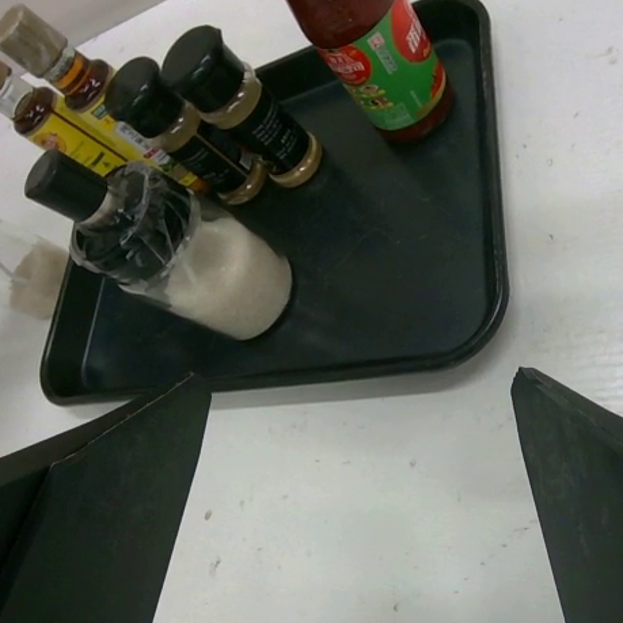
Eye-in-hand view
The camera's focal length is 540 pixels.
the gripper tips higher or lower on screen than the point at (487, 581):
Higher.
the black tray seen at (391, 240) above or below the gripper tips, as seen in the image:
Above.
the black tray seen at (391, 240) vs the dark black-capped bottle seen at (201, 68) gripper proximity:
The black tray.
